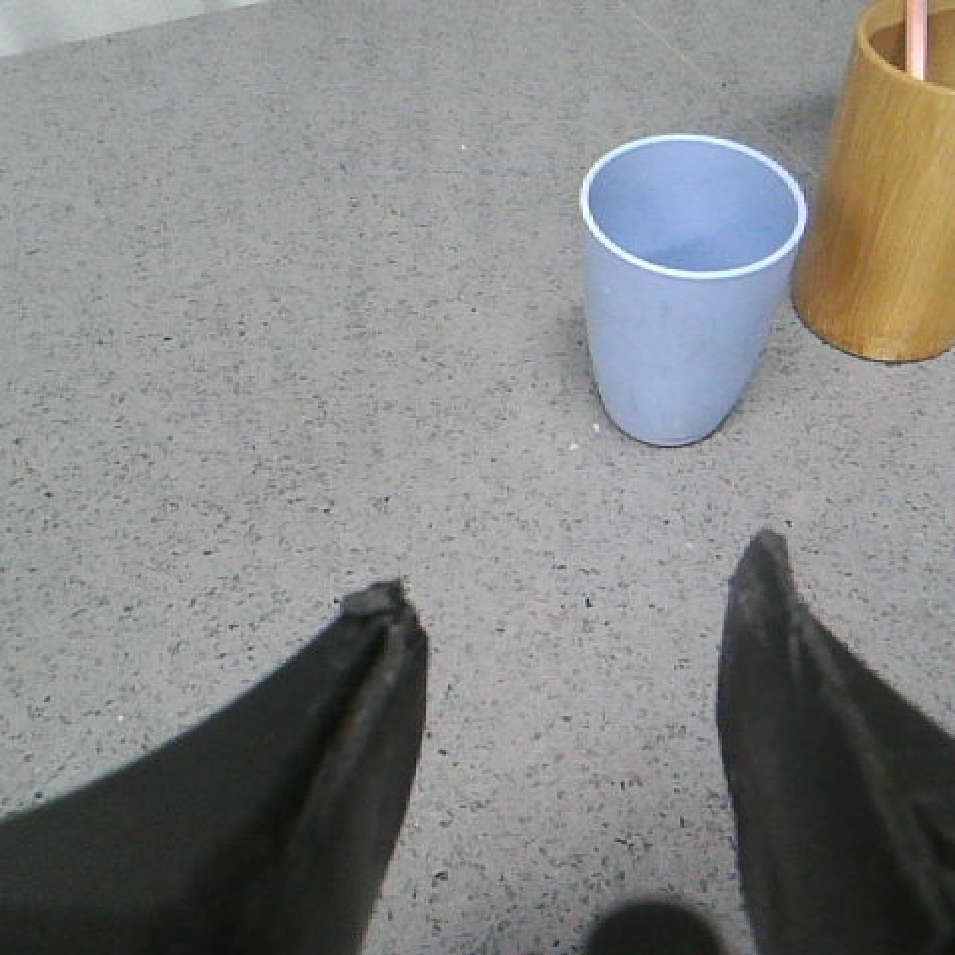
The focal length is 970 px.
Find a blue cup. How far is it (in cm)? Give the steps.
Location: (693, 217)
Endpoints: (693, 136), (693, 440)
Apparent span = 440 - 136 = 304 px
Real span ≈ 11.7 cm
Distance from the camera = focal length * real span / apparent span = 970 * 11.7 / 304 = 37.3 cm
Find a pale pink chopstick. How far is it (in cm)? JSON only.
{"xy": [918, 50], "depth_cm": 37.2}
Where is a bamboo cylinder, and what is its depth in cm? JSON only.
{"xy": [936, 154], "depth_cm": 35.8}
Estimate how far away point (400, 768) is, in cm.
10.6
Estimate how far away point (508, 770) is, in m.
0.316
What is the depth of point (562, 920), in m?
0.289
